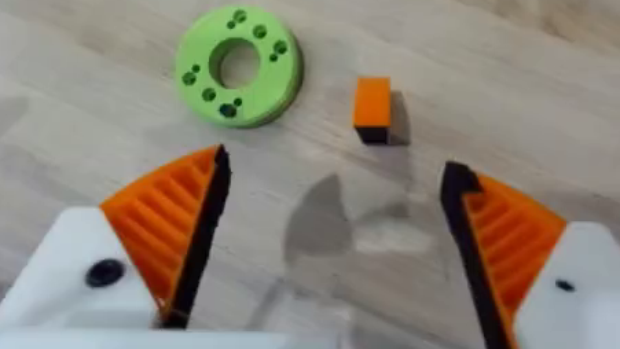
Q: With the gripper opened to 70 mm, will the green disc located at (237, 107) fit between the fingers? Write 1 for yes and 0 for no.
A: 0
